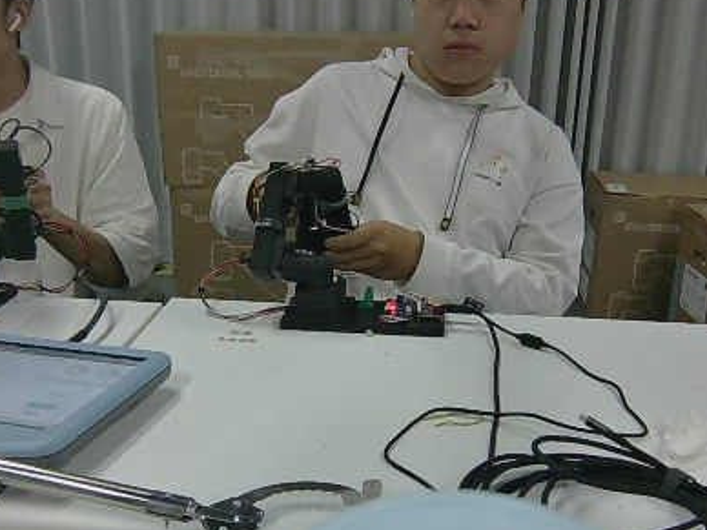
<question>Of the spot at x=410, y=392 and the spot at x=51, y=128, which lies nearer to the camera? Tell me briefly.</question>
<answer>the spot at x=410, y=392</answer>
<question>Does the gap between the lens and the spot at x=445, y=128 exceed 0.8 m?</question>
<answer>yes</answer>
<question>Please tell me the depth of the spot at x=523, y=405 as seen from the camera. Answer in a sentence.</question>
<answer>The depth is 0.83 m.</answer>
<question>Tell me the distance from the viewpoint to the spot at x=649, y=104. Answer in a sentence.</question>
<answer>The spot at x=649, y=104 sits about 3.13 m away.</answer>
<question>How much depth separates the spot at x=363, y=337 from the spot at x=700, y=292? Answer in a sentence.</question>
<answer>It's 1.57 m deeper.</answer>
